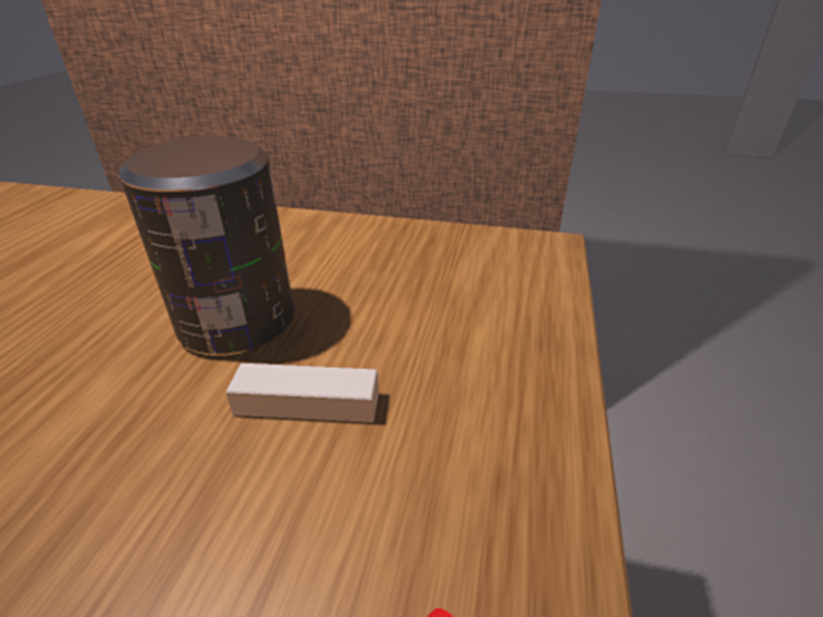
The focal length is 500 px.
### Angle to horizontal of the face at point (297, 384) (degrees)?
0

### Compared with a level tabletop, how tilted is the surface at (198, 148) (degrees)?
0

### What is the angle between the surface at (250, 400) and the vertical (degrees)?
1

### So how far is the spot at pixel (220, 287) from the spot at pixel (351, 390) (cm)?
9.1

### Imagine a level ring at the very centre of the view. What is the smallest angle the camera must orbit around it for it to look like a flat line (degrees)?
35

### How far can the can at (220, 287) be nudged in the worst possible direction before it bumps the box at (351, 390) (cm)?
2.6

